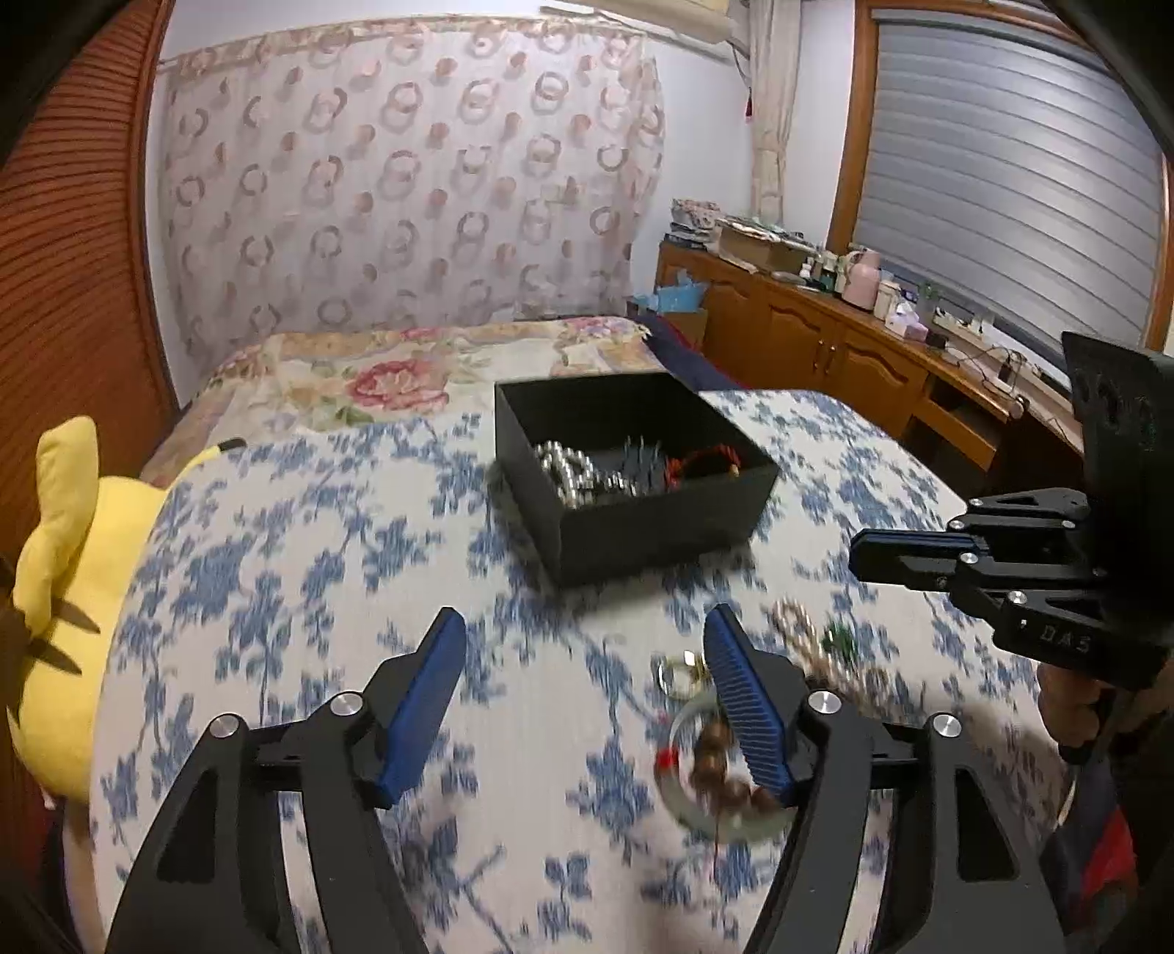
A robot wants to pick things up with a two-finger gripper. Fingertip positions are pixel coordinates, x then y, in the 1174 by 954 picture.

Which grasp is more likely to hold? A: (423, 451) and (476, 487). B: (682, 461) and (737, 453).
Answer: B

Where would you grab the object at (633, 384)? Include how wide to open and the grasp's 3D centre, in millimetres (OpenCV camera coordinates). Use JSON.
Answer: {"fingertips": [[506, 501], [609, 456]], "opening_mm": 76, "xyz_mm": [-14, -12, 253]}

